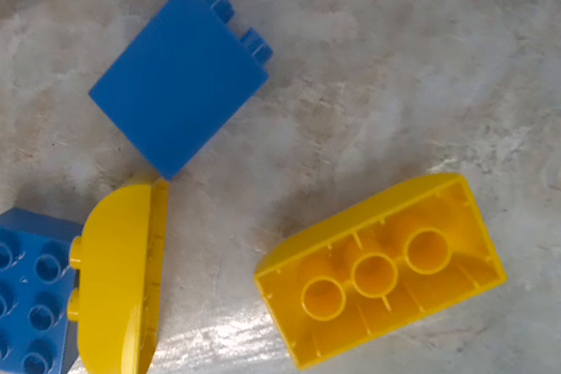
Is the width of the smooth blue lego @ x=189, y=72 over 8 centimeters? Return a boolean.
false
In the image, should the smooth blue lego @ x=189, y=72 move up or down to reach the curved yellow lego @ x=117, y=252?
down
With the wrist camera held in place, toward which side should the smooth blue lego @ x=189, y=72 be moved to centre it horizontally in the image?
right
